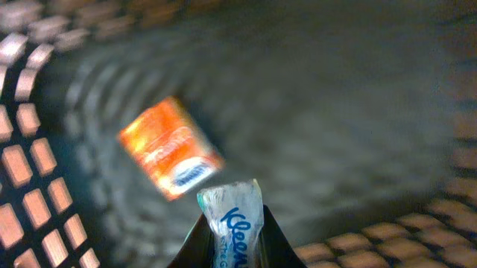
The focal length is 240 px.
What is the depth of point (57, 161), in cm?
20.5
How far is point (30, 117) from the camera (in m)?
0.191
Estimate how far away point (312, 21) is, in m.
0.211
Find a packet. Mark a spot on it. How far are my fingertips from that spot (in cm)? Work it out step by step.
Where the fingertips would meet: pixel (236, 220), depth ≈ 9.5 cm
Packet: pixel (231, 205), depth ≈ 7.9 cm
Ahead = object depth - fingertip depth = 7.9 - 9.5 = -1.6 cm
Right of the fingertips ≈ -0.2 cm
Down from the fingertips ≈ -1.1 cm
Distance = √(ahead² + right² + down²) = √((-1.6)² + (-0.2)² + (-1.1)²) = 2.0 cm
